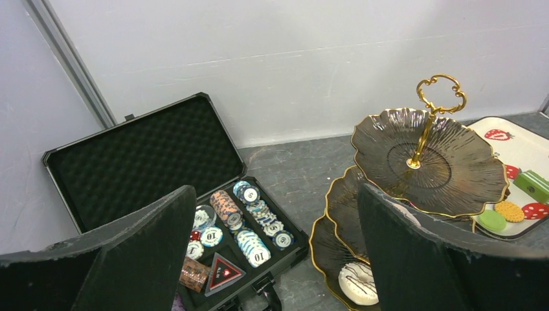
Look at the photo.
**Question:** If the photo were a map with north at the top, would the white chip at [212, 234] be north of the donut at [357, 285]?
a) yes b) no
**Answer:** a

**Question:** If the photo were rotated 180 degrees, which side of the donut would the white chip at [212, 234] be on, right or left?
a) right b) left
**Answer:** a

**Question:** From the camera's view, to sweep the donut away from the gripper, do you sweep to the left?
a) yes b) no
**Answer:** b

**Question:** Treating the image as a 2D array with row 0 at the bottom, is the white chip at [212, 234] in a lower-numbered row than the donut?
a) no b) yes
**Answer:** a

